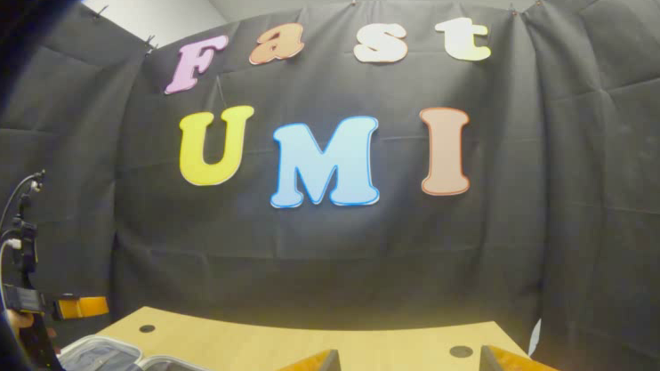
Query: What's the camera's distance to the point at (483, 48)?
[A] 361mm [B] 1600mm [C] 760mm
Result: C
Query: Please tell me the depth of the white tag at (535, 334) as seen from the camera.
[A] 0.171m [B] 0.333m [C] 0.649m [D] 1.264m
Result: C
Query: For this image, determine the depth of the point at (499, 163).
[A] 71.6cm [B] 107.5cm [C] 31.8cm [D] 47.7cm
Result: A
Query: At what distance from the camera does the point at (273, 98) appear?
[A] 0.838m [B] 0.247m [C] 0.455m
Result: A
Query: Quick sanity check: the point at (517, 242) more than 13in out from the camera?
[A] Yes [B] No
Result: A
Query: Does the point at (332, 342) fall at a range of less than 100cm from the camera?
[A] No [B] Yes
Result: B
